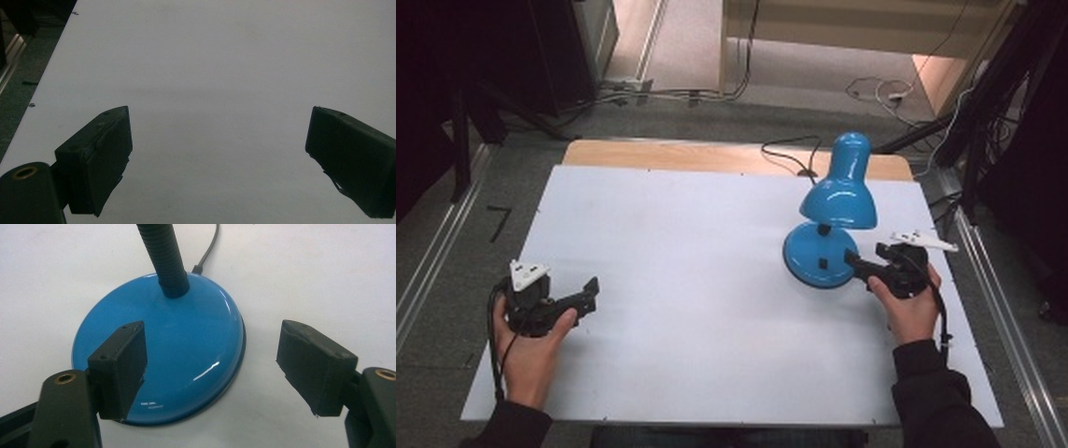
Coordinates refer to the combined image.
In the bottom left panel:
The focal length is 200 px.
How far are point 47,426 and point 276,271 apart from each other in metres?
0.22

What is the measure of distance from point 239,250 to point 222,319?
0.13 metres

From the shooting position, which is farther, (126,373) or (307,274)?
(307,274)

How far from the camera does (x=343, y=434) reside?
12.2cm

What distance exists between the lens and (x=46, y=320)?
215 millimetres

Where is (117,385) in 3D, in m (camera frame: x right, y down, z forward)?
(-0.028, 0.017, 0.070)

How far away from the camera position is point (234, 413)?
0.448 feet

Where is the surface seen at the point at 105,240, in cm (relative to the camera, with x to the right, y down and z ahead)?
(-13.7, -14.3, 30.2)

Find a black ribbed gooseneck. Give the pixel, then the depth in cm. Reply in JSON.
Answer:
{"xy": [163, 256], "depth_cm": 14.3}

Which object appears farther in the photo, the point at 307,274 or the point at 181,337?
the point at 307,274

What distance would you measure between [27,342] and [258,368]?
22.1 centimetres

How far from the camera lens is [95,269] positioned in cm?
26.0

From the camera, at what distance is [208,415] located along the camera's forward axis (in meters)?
0.14

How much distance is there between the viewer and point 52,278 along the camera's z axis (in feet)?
0.86

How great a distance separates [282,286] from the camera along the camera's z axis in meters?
0.20

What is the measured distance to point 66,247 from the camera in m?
0.31

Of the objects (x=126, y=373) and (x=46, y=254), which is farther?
(x=46, y=254)

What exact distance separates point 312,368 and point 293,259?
0.596 ft
